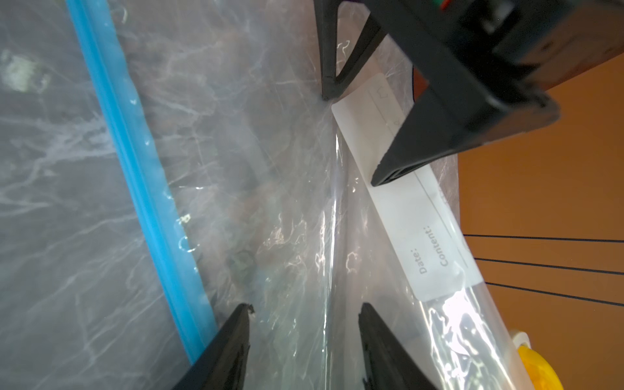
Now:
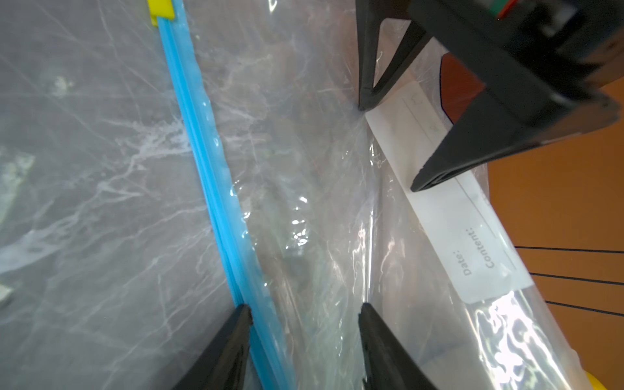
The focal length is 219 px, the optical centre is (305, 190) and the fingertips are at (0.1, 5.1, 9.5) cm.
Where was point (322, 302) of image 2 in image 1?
[278, 306]
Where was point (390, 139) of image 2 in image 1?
[355, 134]
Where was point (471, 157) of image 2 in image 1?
[419, 156]
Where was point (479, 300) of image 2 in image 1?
[433, 298]
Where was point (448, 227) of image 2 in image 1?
[406, 226]
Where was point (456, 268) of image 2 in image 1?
[412, 266]
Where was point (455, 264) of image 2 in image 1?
[412, 262]
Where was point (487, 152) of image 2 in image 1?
[433, 152]
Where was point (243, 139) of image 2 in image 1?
[185, 137]
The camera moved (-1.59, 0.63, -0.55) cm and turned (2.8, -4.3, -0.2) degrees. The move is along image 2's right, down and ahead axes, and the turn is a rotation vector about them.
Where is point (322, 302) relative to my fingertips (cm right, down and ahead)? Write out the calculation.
In image 1: (278, 306)
Lens distortion: small
With the camera's turn undone = (278, 306) rotated by (-2.8, 4.3, 0.2) degrees = (294, 319)
Parallax in x = 294 - 322 = -28 px
Pixels from centre = 294 - 305 = -11 px
Depth = (focal length * move right - pixels from centre * move ahead) / parallax = (219 * (-1.59) - (-11) * (-0.55)) / (-28) = (-348.21 - 6.05) / (-28) = -354.26 / (-28) = 12.7 cm
Right of the camera ≈ 1.0 cm
Down from the camera ≈ 6.0 cm
Offset = (right, down, depth) - fingertips = (1.0, 6.0, 12.7) - (0.1, 5.1, 9.5) = (0.9, 0.9, 3.2) cm
Between the fingers? no
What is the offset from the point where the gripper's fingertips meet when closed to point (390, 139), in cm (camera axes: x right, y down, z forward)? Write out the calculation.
In image 1: (355, 134)
Lens distortion: small
With the camera's turn undone = (355, 134) rotated by (-2.8, 4.3, 0.2) degrees = (372, 144)
Parallax in x = 372 - 390 = -18 px
Pixels from centre = 372 - 305 = 67 px
Depth = (focal length * move right - pixels from centre * move ahead) / parallax = (219 * (-1.59) - 67 * (-0.55)) / (-18) = (-348.21 - (-36.85)) / (-18) = -311.36 / (-18) = 17.3 cm
Right of the camera ≈ 6.8 cm
Down from the camera ≈ -3.7 cm
Offset = (right, down, depth) - fingertips = (6.8, -3.7, 17.3) - (0.1, 5.1, 9.5) = (6.7, -8.8, 7.8) cm
Between the fingers? no
